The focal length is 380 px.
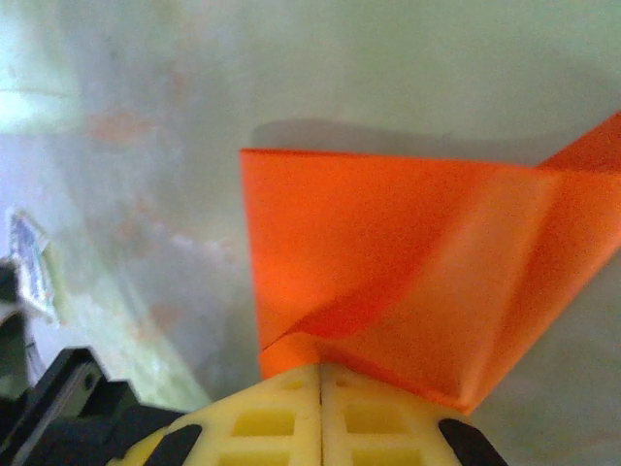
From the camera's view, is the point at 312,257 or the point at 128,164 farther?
the point at 128,164

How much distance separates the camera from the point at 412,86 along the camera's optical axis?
0.069 m

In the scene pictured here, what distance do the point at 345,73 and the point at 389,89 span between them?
0.011 m

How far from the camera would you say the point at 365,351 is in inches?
3.17

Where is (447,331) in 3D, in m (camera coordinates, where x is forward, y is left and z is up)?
(0.068, -0.024, -0.018)

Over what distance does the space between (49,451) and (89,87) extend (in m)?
0.153

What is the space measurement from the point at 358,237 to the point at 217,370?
0.104 m

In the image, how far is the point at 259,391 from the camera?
0.248 feet

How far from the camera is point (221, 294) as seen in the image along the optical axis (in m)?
0.135

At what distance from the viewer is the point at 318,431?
0.062 metres

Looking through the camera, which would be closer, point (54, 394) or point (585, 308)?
point (585, 308)

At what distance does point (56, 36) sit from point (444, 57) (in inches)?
8.44

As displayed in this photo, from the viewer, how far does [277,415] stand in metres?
0.071

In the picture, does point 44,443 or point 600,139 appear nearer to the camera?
point 600,139

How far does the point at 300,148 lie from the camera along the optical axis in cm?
9.2

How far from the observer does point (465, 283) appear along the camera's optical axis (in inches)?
2.52

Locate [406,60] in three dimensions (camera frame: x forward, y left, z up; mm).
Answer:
(69, -17, 32)

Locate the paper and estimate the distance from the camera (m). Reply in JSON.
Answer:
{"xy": [407, 251], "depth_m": 0.070}
